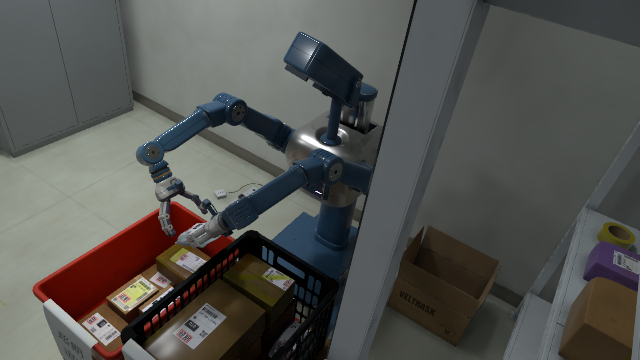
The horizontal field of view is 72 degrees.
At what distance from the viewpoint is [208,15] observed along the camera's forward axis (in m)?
2.67

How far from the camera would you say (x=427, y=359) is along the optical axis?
206.5 centimetres

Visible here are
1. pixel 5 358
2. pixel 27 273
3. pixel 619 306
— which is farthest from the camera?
pixel 27 273

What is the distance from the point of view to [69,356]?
4.660 feet

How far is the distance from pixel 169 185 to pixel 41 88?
6.527 ft

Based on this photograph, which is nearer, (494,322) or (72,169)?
(494,322)

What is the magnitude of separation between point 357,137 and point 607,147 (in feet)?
3.31

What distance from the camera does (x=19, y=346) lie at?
1873 mm

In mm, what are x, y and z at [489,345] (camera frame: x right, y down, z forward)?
(827, 808, 2166)

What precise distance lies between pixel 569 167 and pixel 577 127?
0.18 meters

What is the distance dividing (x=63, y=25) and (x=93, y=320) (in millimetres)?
2018

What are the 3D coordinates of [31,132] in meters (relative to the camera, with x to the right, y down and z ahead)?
(-1.836, -0.302, 2.824)

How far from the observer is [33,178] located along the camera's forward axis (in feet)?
8.82

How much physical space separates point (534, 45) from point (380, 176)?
65.95 inches

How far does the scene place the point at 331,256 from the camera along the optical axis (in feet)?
6.99

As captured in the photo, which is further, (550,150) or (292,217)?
(292,217)

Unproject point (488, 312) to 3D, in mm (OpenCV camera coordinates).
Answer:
(882, 694, 2324)

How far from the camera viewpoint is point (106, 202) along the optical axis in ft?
8.55

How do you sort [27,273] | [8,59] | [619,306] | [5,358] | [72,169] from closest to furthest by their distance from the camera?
[619,306]
[5,358]
[27,273]
[8,59]
[72,169]

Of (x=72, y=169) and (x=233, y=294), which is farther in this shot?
(x=72, y=169)

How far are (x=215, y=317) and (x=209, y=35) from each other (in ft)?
6.45

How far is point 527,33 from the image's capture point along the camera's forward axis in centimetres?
174.7

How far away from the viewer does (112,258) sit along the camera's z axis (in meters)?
1.59
